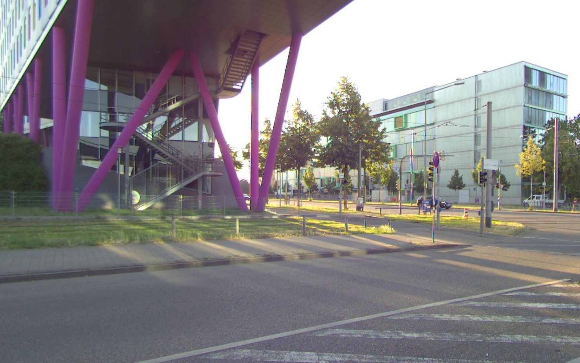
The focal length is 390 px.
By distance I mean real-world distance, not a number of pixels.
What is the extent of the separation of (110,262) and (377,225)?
13.1m

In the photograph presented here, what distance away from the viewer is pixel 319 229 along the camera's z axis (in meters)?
16.2

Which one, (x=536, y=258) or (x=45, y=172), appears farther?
(x=45, y=172)

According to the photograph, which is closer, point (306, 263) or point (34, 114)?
point (306, 263)

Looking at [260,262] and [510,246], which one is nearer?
[260,262]

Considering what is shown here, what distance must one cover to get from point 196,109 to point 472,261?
28398 mm

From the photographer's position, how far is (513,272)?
7.74m

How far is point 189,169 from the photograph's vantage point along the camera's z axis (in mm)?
34698

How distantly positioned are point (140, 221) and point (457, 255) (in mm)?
15652

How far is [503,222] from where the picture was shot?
67.9ft

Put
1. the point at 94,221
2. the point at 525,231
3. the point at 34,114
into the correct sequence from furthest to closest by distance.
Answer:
the point at 34,114
the point at 94,221
the point at 525,231

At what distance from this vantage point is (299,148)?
49103 millimetres

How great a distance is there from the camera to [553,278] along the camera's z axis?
23.0 ft

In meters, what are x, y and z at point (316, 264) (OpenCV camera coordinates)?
(0.63, 1.87, 9.01)

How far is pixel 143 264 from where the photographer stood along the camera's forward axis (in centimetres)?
878

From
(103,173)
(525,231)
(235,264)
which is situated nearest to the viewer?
(235,264)

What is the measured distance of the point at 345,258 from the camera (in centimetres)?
1001

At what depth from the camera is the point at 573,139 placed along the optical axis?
66.2 meters

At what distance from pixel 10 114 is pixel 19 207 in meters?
34.7

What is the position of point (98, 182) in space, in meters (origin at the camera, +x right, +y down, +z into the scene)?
(-15.70, 0.10, 33.59)

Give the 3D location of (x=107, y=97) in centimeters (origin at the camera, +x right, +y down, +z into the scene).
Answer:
(-1552, -686, 3504)

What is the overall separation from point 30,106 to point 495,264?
4040 cm

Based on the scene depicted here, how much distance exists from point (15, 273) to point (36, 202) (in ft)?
82.6
